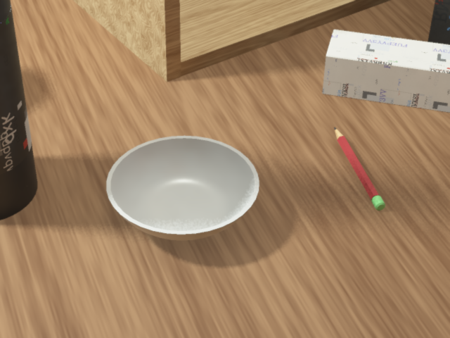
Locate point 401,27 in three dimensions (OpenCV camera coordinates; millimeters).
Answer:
(169, -135, 869)

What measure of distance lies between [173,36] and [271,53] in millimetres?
106

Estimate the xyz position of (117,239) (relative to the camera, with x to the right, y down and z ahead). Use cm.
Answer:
(-7.5, 4.9, 63.6)

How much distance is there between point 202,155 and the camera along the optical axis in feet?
2.238

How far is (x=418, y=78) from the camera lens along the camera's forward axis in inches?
29.42

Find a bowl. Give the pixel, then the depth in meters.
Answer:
(182, 186), 0.675 meters

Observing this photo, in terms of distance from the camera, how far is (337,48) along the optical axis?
30.03 inches

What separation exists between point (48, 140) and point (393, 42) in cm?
30.0

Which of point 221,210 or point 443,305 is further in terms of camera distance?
point 221,210

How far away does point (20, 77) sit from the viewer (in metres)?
0.615

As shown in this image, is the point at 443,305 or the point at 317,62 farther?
the point at 317,62

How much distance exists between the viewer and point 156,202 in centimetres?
66.1

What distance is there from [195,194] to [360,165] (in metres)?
0.129

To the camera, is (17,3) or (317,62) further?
(17,3)

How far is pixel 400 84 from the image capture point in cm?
75.5

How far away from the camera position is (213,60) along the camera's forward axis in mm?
810

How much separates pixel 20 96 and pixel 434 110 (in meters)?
0.347

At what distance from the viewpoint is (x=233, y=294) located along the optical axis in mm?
597
